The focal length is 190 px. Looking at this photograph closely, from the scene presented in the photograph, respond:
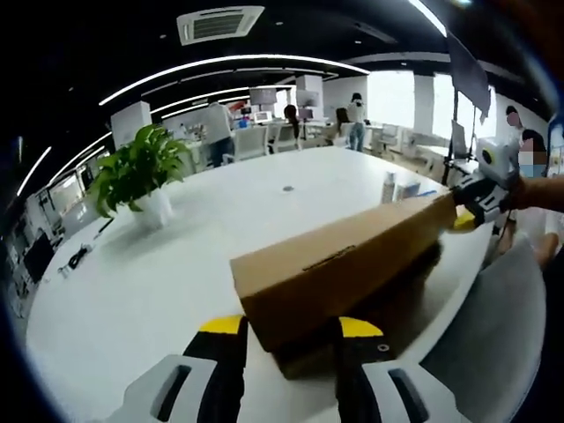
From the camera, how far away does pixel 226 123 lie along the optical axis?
2.236 m

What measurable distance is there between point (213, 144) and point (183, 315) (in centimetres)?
269.2

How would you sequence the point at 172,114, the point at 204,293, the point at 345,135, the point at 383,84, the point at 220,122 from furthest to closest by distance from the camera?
the point at 172,114, the point at 383,84, the point at 345,135, the point at 220,122, the point at 204,293

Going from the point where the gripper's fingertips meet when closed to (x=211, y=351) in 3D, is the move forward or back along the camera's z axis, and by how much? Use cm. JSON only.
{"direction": "back", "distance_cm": 5.8}

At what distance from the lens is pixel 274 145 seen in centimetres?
245.8

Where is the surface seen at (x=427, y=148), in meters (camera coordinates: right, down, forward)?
(1.647, -1.002, 1.647)

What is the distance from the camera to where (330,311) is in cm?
10.5

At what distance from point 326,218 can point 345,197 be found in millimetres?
143

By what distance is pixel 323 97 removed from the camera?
5151 mm

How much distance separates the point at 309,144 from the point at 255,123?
1.096m

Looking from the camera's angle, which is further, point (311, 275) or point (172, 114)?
point (172, 114)

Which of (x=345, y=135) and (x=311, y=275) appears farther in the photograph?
(x=345, y=135)

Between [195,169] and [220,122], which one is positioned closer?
[220,122]

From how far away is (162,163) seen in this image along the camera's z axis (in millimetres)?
441

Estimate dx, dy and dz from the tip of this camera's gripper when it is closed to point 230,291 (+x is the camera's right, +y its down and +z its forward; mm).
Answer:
(-106, 56, 183)

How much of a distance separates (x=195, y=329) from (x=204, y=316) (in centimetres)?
2.9

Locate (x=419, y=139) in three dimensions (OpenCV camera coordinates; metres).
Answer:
(3.054, -2.199, 3.307)

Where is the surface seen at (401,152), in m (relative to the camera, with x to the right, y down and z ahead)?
(2.763, -1.999, 3.809)

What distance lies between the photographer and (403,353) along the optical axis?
18.6cm

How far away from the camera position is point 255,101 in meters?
2.551

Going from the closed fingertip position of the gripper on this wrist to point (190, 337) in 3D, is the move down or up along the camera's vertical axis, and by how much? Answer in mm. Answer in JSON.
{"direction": "down", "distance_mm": 119}

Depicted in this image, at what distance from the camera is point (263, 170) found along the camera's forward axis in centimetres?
84.6

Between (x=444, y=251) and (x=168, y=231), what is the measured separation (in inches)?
29.85

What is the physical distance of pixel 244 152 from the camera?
2.103 metres

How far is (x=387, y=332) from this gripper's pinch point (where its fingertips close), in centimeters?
19.9

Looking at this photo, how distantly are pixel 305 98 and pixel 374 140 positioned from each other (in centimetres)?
204.6

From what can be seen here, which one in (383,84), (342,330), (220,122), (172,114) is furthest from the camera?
(172,114)
